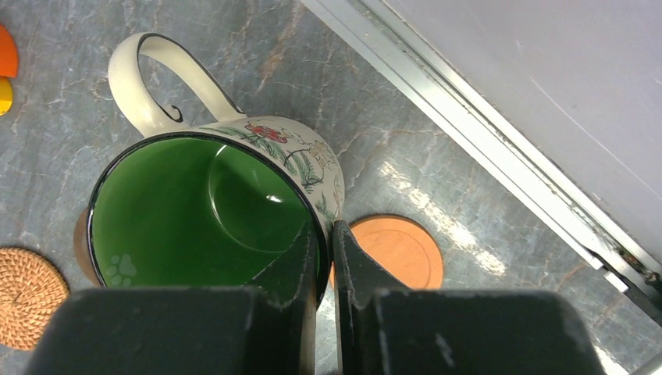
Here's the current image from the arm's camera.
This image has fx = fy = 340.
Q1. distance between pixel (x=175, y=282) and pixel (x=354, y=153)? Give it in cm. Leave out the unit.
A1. 15.2

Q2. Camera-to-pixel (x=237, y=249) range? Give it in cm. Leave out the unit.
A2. 19.8

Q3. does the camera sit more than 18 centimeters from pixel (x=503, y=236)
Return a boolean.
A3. True

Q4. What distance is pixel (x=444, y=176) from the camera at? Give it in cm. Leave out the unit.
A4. 25.6

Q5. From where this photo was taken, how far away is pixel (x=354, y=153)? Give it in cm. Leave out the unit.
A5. 25.9

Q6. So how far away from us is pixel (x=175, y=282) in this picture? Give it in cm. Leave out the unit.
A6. 16.5

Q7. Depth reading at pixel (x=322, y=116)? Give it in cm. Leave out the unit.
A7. 25.6

